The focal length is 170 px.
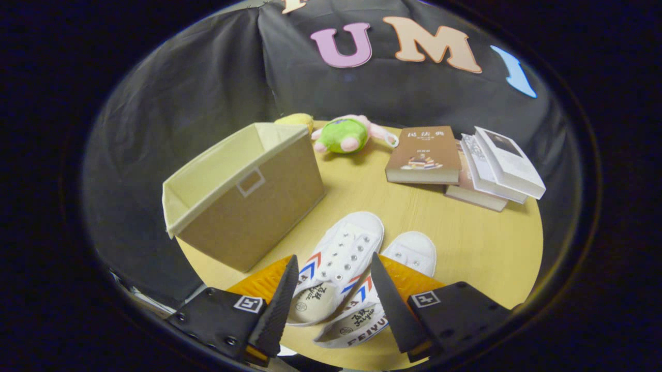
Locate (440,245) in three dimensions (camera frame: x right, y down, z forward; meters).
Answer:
(0.187, 0.107, 0.244)

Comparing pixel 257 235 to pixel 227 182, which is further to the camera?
pixel 257 235

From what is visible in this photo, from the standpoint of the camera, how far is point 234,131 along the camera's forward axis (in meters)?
0.760

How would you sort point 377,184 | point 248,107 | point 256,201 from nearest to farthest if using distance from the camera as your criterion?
point 256,201 → point 377,184 → point 248,107

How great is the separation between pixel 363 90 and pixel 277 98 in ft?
1.797

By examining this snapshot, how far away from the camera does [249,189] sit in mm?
207

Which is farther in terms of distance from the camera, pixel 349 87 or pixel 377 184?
pixel 349 87

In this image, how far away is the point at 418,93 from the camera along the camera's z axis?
1.727 feet

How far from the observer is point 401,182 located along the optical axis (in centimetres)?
35.7

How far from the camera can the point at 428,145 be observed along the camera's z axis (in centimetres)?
37.8

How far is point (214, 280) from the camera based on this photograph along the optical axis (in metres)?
0.242

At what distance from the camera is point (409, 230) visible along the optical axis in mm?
283

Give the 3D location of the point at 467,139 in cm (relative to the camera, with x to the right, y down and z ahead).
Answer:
(40.3, -18.6, 37.5)

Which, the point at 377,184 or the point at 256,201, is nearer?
the point at 256,201

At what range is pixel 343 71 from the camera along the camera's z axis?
1.946 feet

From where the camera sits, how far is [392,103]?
62.5 centimetres

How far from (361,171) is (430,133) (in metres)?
0.265

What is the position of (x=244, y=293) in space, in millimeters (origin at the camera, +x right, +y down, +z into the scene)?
(-53, 68, 72)

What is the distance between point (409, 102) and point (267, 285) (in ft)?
2.625

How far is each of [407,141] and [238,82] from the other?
3.040ft

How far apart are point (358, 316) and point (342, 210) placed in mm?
234

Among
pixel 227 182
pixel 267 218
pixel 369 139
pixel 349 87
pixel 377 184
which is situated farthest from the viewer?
pixel 349 87

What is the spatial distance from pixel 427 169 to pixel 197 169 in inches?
19.18
